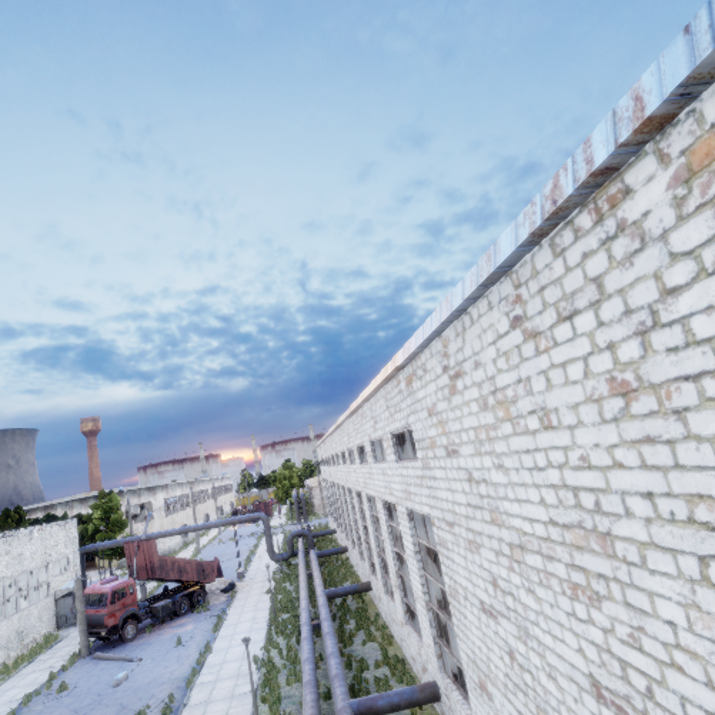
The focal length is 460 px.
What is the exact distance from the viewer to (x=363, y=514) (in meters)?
27.9

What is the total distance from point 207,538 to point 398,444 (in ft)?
228

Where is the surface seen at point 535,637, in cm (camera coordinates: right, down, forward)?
(288, 459, 749)

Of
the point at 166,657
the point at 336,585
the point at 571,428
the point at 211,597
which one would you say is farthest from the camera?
the point at 211,597

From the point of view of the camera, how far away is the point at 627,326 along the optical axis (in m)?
4.68

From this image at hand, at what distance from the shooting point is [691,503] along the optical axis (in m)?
4.23

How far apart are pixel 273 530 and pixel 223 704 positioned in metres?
54.4

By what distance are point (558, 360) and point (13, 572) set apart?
123 feet

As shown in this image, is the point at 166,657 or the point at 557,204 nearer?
the point at 557,204

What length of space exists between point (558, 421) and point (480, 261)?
2555 millimetres

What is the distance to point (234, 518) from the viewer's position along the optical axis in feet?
135

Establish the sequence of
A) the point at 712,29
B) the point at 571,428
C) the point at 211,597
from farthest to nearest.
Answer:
1. the point at 211,597
2. the point at 571,428
3. the point at 712,29

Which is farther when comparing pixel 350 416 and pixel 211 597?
pixel 211 597

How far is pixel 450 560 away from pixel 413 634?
8.45 metres

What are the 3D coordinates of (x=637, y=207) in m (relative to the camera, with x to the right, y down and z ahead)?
(2.49, -1.33, 4.37)

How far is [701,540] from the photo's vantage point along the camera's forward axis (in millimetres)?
4179

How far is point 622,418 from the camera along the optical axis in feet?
16.1

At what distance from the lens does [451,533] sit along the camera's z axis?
10.9 m

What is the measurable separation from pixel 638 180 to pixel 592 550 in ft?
13.7

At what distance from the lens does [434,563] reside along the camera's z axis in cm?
1554

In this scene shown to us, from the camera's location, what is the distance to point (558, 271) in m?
5.59

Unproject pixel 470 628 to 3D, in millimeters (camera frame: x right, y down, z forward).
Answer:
(2603, 6379, 10630)

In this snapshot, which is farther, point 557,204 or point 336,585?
point 336,585
